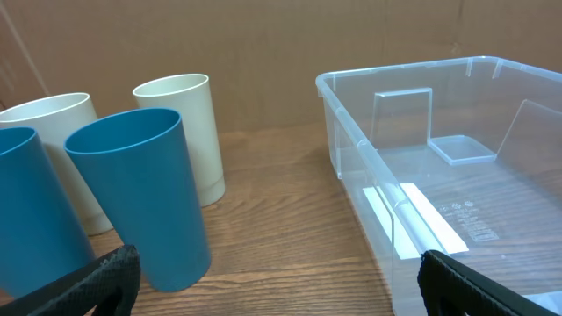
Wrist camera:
What distance is the blue cup @ (126, 149) from the camera at? Answer in centimetres. Roughly is fine.
Answer:
That's 20 cm.
Must the end effector translate rightward to align with the blue cup @ (126, 149)?
Answer:
no
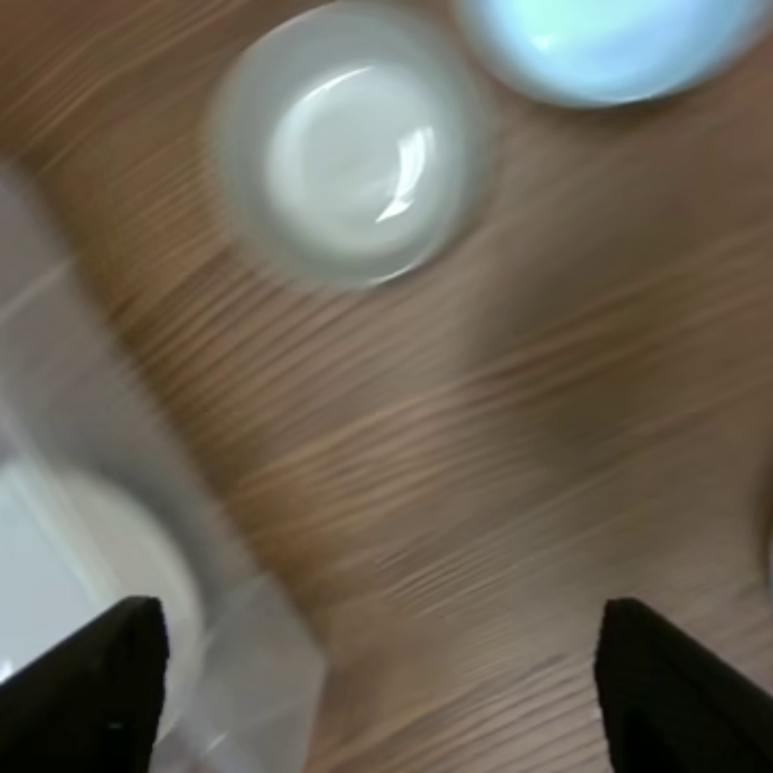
What distance is the light blue plate @ (582, 52) from the camera at? Answer in centimetres. Roughly is fine.
Answer:
That's 32 cm.
Must the end effector translate rightward to align with the light blue plate @ (582, 52)?
Answer:
yes
